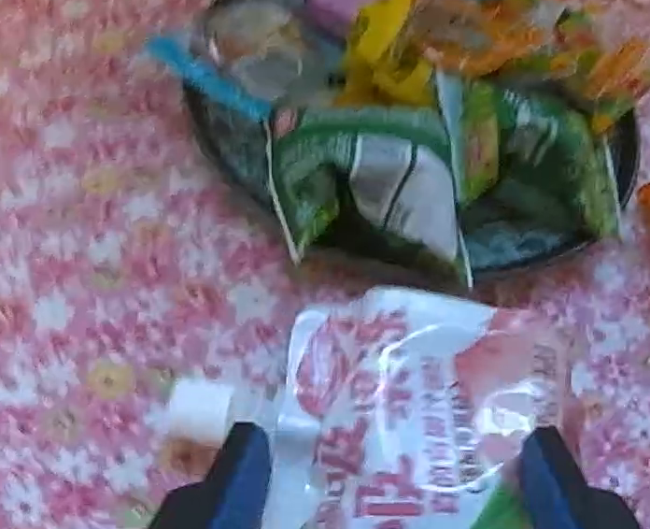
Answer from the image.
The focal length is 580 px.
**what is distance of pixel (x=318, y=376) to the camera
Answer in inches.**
Close to 5.3 inches.

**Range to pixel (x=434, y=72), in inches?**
The depth is 7.3 inches.

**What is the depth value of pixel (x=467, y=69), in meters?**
Pixel (x=467, y=69) sits about 0.188 meters away.

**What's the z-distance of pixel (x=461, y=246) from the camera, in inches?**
The camera is 6.4 inches from pixel (x=461, y=246).

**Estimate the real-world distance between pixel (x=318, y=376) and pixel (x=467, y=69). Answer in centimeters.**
About 12.0 centimeters apart.

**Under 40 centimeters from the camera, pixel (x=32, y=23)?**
Yes

